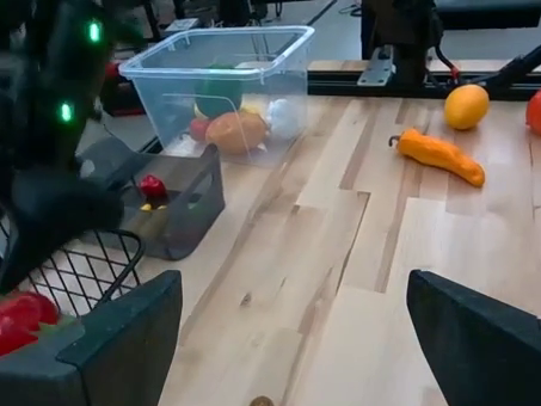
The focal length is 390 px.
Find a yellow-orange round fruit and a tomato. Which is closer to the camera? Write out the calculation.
Yellow-orange round fruit: pixel (466, 103), depth ≈ 53.9 cm
Tomato: pixel (7, 323), depth ≈ 32.9 cm
Comparison: 32.9 < 53.9
Answer: tomato
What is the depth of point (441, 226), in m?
0.425
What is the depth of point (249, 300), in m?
0.388
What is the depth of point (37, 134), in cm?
26.2
